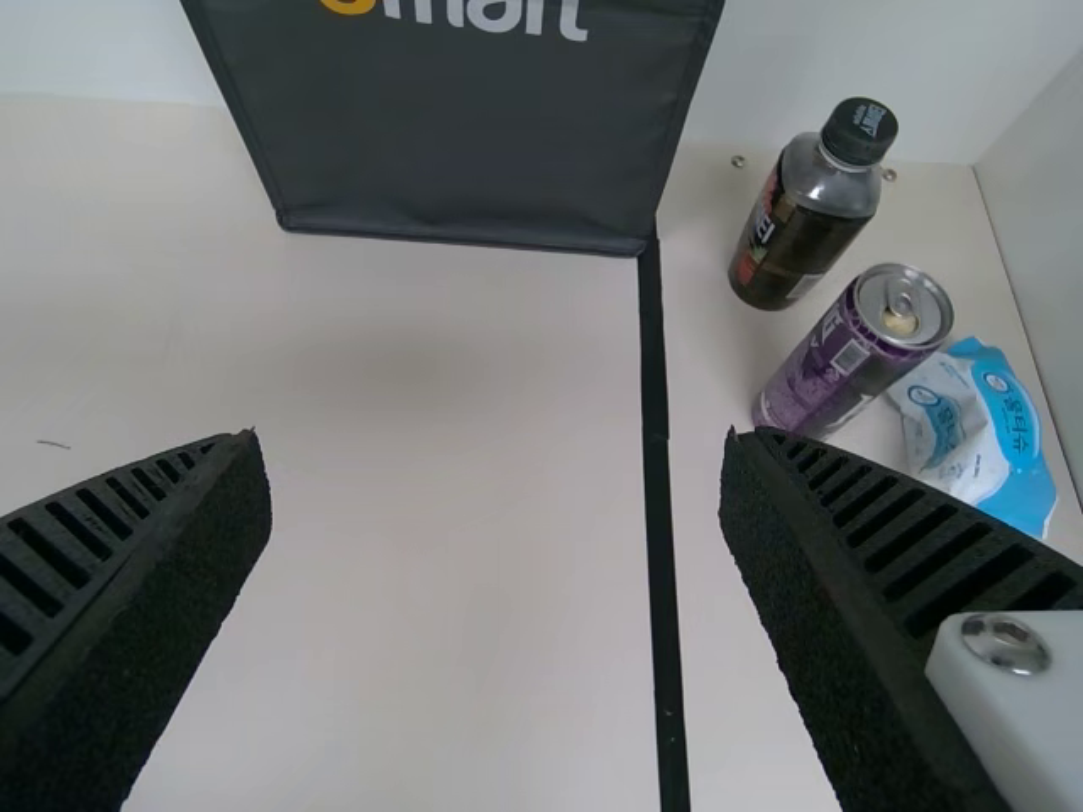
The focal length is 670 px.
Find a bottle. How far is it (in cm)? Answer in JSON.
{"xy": [811, 210], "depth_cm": 42.9}
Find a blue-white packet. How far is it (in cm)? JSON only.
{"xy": [984, 437], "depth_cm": 41.5}
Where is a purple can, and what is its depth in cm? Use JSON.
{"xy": [852, 354], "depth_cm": 36.5}
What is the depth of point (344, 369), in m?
0.48
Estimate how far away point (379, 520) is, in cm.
43.7
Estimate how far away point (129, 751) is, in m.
0.07
